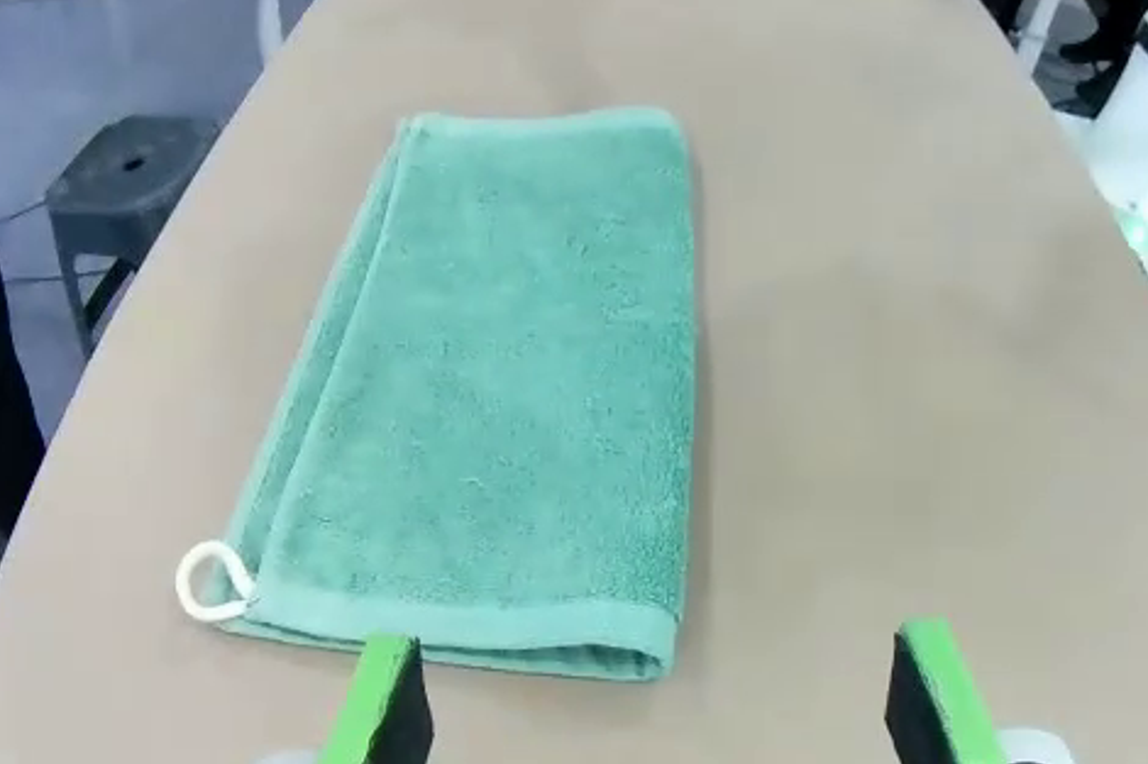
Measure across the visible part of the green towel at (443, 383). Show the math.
Physical size ≈ 18.5 cm
Edge pixels: (290, 376), (693, 397)
Size in the image = sqrt((693 - 290)^2 + (397 - 376)^2) = 404 px
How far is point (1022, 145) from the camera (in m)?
0.59
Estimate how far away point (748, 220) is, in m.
0.49
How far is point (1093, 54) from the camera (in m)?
2.41
